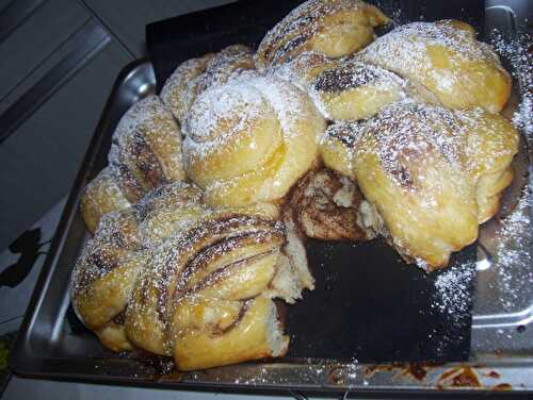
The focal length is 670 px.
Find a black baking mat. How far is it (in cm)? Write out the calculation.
Pixel: (383, 305)
Edge pixels: (289, 305), (470, 307)
Apparent span = √((470 - 289)² + (307 - 305)²) = 181 px
Physical span ≈ 13.5 cm
Depth = focal length · physical span / apparent span = 670 · 13.5 / 181 = 50.0 cm
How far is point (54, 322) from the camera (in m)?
0.651
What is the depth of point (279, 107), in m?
0.530
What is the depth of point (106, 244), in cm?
56.9
